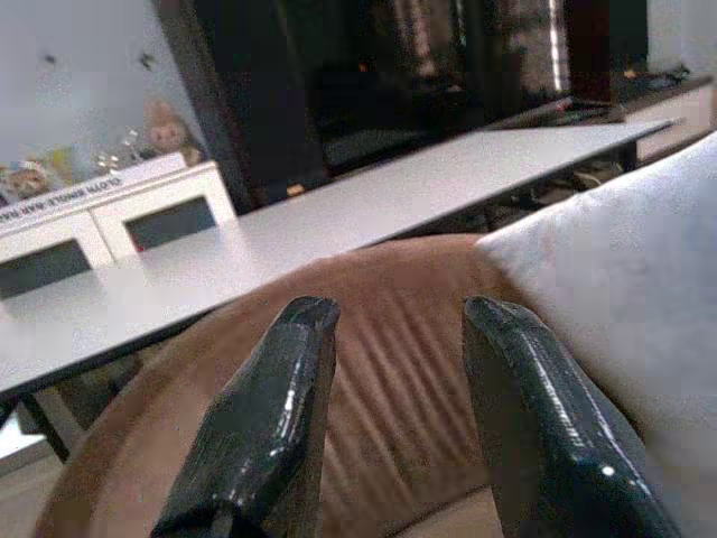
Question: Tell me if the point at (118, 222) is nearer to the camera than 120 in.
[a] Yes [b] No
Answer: a

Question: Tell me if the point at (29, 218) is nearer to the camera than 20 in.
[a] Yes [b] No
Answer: b

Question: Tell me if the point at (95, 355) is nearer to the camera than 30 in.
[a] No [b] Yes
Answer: b

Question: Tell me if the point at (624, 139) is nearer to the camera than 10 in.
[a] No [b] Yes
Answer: a

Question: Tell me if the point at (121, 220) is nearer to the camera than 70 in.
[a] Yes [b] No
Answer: a

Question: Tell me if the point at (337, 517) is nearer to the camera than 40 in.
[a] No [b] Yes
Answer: b

